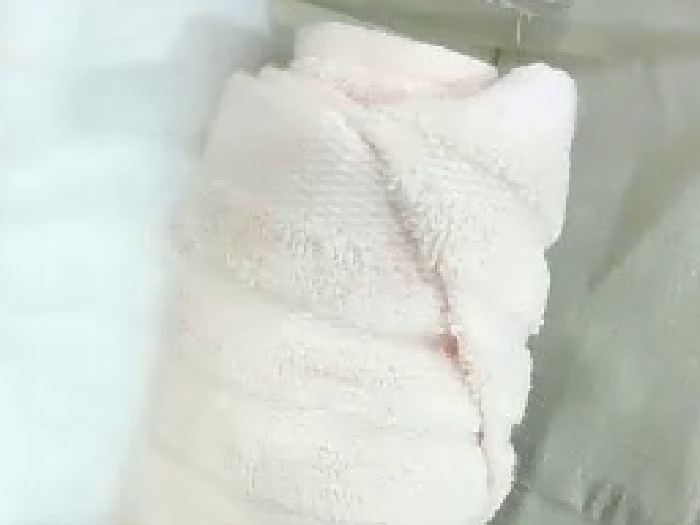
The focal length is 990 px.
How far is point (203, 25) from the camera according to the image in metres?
0.204

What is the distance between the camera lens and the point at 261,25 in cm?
21.3

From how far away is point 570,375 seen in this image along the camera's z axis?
0.949ft

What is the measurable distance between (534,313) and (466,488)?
0.036 metres

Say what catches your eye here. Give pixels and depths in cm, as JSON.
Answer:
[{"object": "pink towel", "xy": [313, 468], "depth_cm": 17.9}]

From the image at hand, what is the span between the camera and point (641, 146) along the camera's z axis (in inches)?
10.78

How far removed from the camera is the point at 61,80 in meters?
0.196

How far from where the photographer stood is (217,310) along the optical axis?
18.2 centimetres

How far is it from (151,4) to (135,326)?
6.9cm

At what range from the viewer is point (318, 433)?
0.178 meters

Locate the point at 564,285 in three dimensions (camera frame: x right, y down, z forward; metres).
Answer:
(0.065, 0.006, 0.297)

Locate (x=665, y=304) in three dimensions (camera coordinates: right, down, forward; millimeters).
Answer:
(86, 10, 261)

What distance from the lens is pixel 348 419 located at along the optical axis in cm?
17.9

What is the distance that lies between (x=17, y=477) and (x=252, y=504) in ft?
0.206

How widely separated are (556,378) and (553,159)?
121 millimetres
